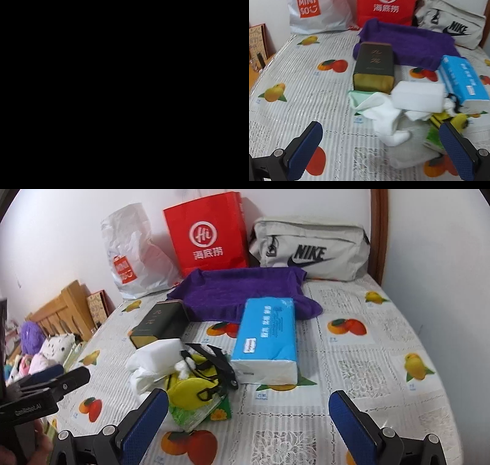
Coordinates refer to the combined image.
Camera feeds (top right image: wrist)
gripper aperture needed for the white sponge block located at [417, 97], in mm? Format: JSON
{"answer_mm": 48}
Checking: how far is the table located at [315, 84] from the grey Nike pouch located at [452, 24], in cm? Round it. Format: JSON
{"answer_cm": 54}
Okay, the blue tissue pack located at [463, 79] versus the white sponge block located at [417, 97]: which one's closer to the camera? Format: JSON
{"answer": "white sponge block"}
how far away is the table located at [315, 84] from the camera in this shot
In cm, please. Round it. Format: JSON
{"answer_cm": 30}
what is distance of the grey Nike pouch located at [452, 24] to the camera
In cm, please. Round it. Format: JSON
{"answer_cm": 49}
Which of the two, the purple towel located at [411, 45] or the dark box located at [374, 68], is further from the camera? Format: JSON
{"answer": "purple towel"}
